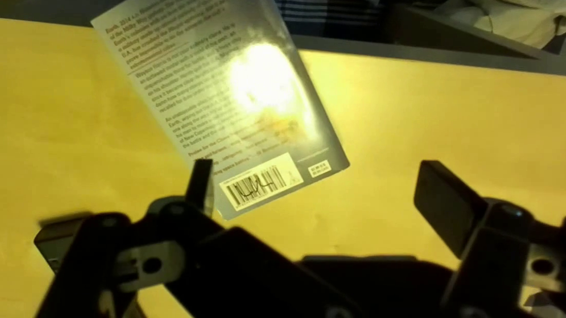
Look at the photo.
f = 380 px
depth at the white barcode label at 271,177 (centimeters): 28.5
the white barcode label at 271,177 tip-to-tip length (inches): 2.3
